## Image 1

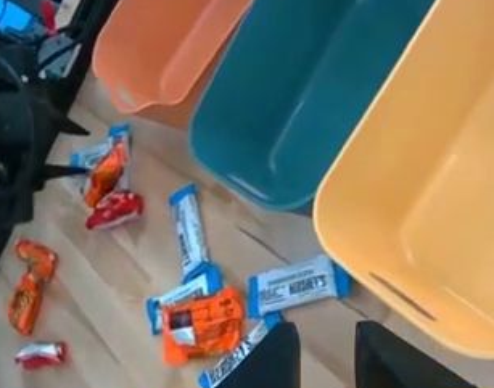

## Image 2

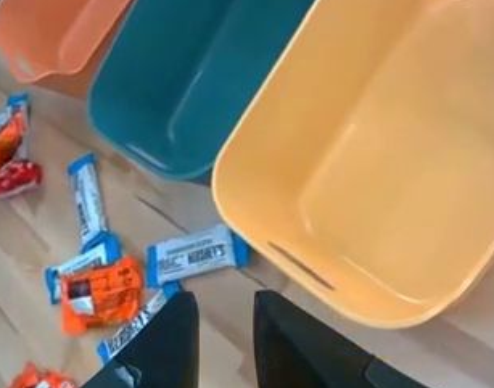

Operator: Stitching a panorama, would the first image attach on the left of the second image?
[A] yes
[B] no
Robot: A
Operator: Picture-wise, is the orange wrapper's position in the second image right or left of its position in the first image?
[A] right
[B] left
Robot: B
